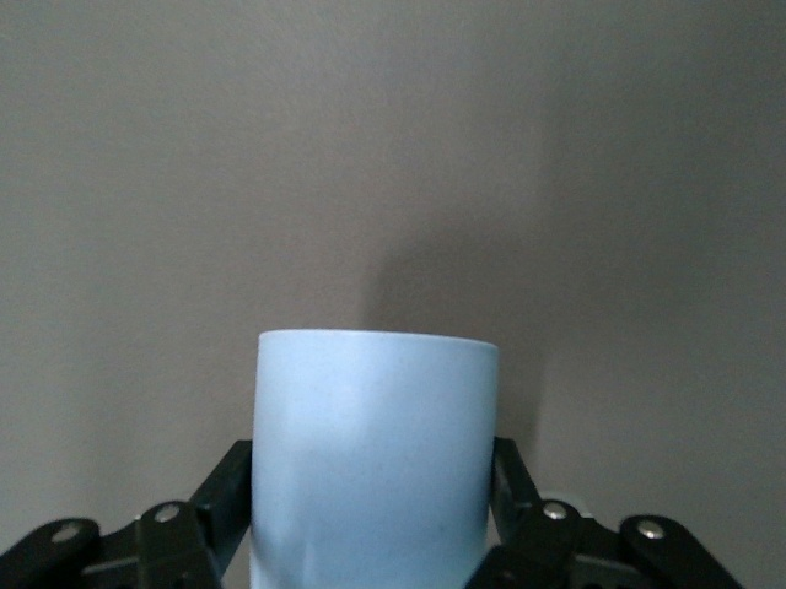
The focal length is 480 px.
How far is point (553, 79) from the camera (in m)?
0.22
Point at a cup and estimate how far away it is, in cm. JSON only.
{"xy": [375, 420], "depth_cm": 11.0}
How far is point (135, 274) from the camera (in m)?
0.24
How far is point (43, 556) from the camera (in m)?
0.10
